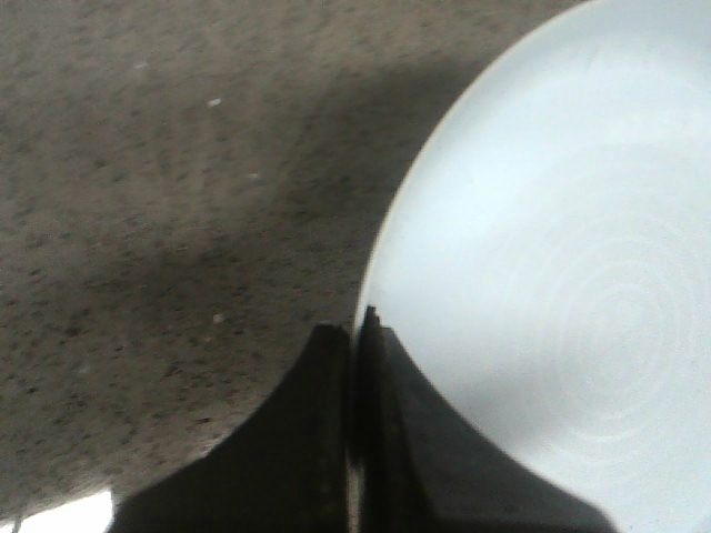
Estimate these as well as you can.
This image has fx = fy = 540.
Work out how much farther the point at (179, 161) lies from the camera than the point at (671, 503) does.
approximately 1.8 inches

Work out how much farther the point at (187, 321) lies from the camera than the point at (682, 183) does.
approximately 1.5 inches

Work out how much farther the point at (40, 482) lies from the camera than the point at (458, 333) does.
approximately 1.5 inches

